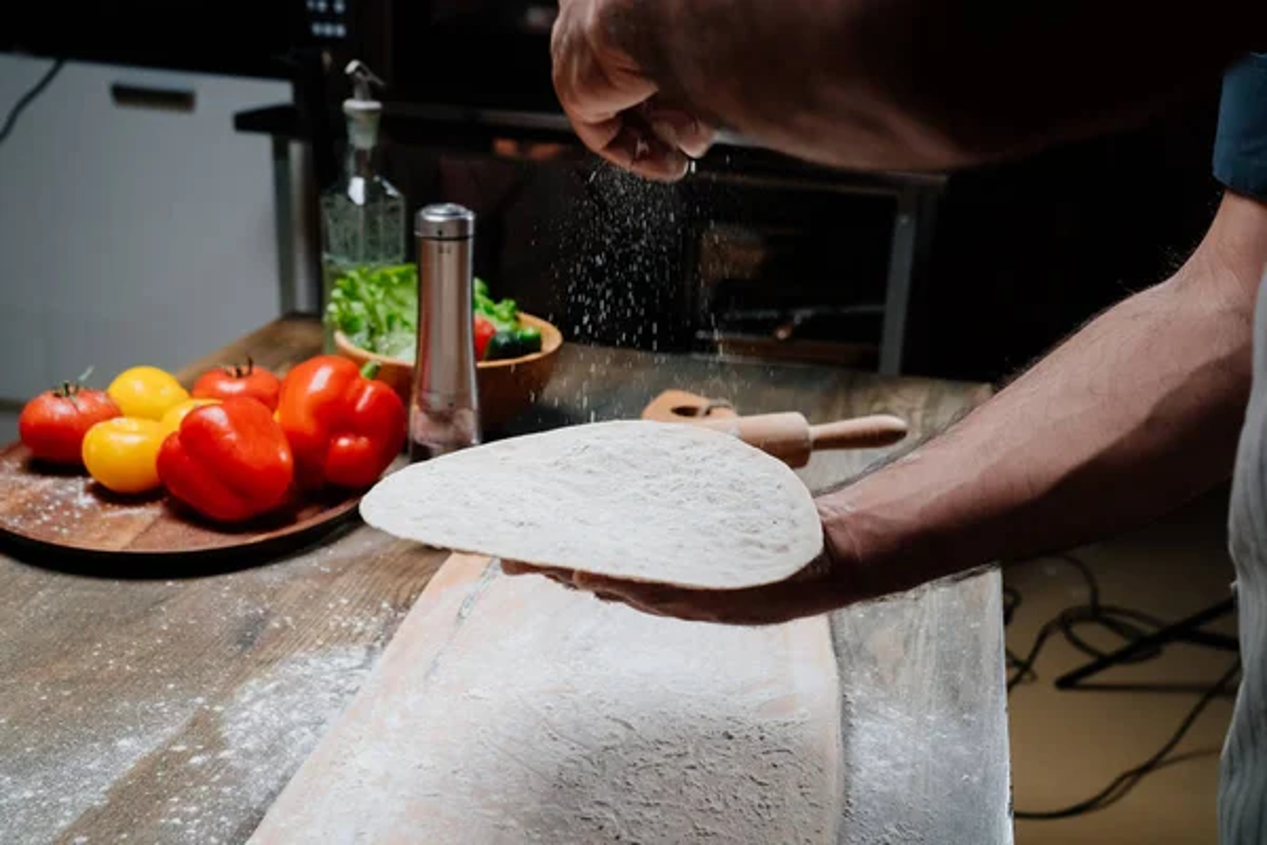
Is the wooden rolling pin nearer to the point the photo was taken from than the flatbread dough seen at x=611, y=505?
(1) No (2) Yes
1
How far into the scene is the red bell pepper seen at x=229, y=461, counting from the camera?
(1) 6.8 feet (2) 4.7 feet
2
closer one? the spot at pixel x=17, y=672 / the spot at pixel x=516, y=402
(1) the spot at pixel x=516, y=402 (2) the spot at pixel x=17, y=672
2
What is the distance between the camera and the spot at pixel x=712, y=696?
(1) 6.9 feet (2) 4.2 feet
2
